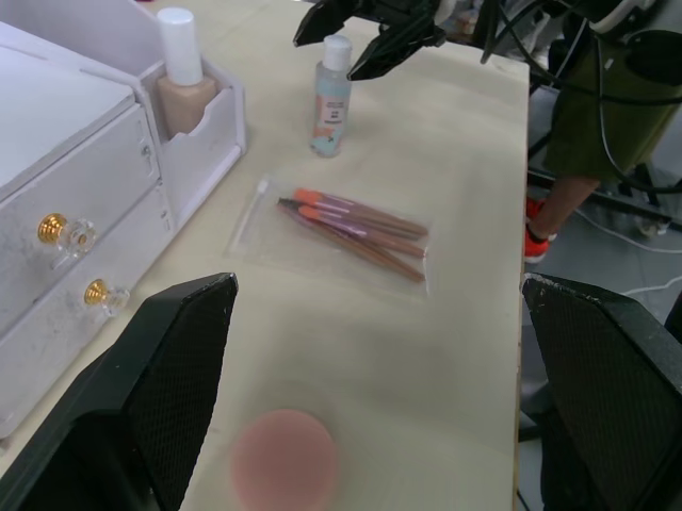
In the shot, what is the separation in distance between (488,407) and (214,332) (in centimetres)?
22.0

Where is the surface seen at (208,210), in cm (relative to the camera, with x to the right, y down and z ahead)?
(-10.6, -3.4, 33.6)

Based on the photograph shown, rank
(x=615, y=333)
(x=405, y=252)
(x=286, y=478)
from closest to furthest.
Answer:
(x=615, y=333)
(x=286, y=478)
(x=405, y=252)

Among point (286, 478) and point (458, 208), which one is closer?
point (286, 478)

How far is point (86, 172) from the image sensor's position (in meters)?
0.198

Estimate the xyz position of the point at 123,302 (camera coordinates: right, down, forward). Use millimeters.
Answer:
(-136, 31, 262)

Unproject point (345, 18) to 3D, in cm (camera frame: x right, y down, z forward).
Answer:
(0.4, -20.0, 35.7)

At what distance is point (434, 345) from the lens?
279mm

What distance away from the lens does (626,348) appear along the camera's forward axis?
0.066 metres

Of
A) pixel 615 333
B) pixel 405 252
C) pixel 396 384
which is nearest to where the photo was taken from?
pixel 615 333

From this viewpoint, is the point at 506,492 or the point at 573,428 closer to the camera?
the point at 573,428

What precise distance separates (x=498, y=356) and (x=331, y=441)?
0.129 metres

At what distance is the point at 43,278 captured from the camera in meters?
0.192

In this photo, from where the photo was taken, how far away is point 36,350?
20.5 centimetres

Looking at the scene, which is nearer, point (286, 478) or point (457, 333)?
point (286, 478)

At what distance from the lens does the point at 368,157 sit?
0.408m

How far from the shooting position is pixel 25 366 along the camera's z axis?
20.1 cm

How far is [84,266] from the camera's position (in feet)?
0.711

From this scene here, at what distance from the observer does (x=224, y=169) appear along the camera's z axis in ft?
1.135

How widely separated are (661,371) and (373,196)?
1.044ft

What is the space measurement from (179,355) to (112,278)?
0.205 meters

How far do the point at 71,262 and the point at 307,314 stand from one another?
140mm

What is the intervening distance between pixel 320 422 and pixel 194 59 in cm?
26.2
